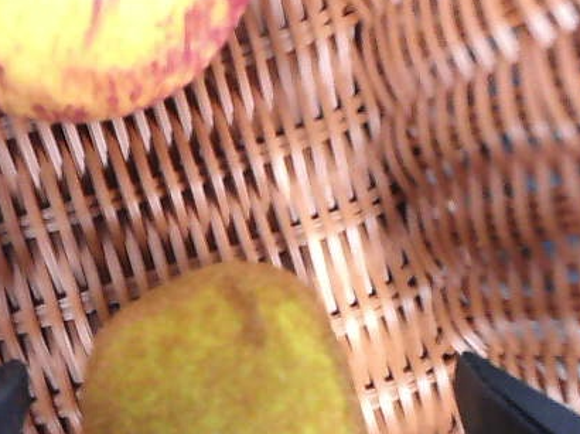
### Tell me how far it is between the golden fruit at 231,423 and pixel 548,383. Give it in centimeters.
Approximately 7.5 centimeters

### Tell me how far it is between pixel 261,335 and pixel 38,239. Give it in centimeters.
Approximately 6.6 centimeters

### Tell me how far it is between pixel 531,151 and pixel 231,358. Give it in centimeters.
Approximately 7.1 centimeters

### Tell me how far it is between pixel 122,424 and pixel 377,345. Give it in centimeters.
Approximately 7.6 centimeters

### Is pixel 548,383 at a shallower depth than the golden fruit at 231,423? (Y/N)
N

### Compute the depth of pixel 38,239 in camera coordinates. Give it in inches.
Approximately 5.8 inches

